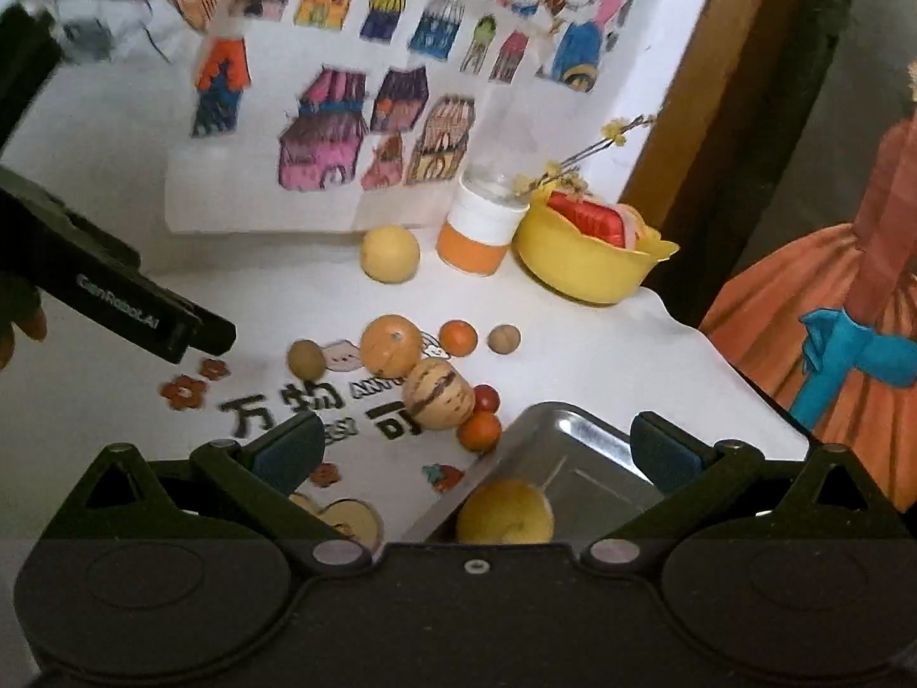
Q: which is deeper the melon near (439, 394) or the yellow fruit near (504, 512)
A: The melon.
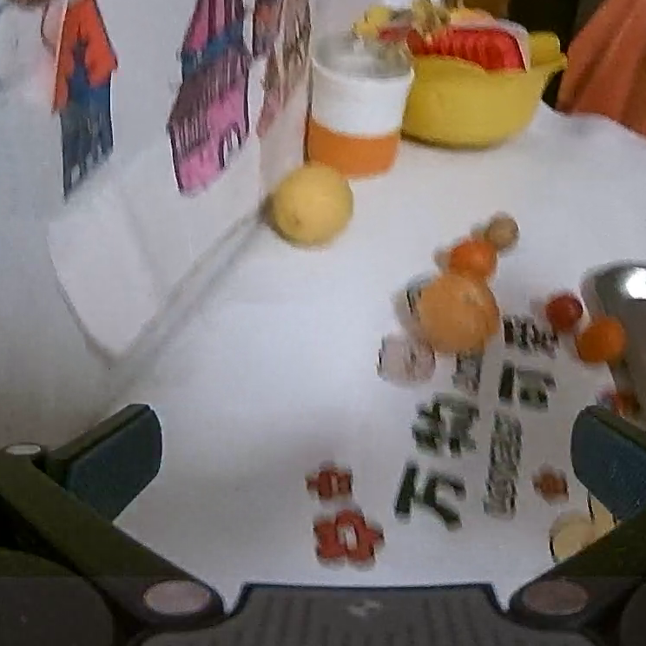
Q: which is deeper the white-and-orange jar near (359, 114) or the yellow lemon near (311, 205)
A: The white-and-orange jar.
